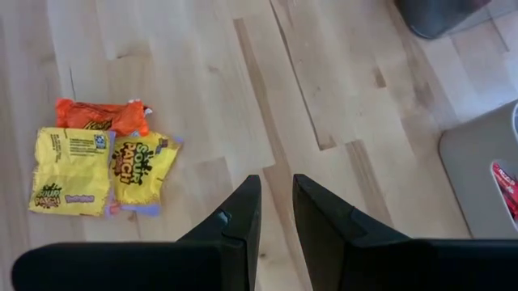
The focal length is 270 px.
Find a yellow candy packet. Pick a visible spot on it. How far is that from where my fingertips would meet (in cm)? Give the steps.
Where the fingertips would meet: at (283, 188), depth ~ 10.9 cm
Yellow candy packet: at (73, 192), depth ~ 21.9 cm
Forward = object depth - fingertip depth = 21.9 - 10.9 = 11.0 cm
Right of the fingertips ~ -16.5 cm
Down from the fingertips ~ 2.3 cm
Total distance = sqrt(forward**2 + right**2 + down**2) = sqrt(11.0**2 + (-16.5)**2 + 2.3**2) = 20.0 cm
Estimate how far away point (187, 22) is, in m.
0.27
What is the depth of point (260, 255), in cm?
22.9
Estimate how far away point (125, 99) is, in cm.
24.9
